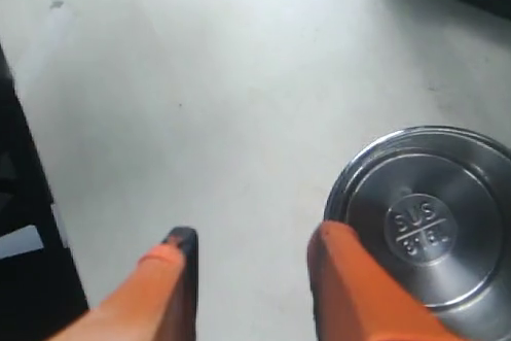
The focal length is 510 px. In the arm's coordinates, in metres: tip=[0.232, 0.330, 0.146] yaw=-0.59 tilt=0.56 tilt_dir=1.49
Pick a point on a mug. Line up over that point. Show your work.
Mug: pixel (446, 208)
Where the gripper would land: (339, 225)
Gap right in the image ≈ 0.053 m
Gap up in the image ≈ 0.010 m
Image right, in the arm's axes = (cos(yaw), sin(yaw)) = (cos(-0.59), sin(-0.59)) = (0.831, -0.556)
Image up, in the arm's axes = (-sin(yaw), cos(yaw)) = (0.556, 0.831)
Move = gap right × image right + gap up × image up = 0.053 × (0.831, -0.556) + 0.010 × (0.556, 0.831) = (0.050, -0.021) m
Goal = tip + move = (0.232, 0.330) + (0.050, -0.021) = (0.282, 0.309) m
Length of the move = √(0.050² + (-0.021)²) = 0.054 m
Lined up to begin with (within 0.02 m)? 0.054 ≥ 0.02, so no
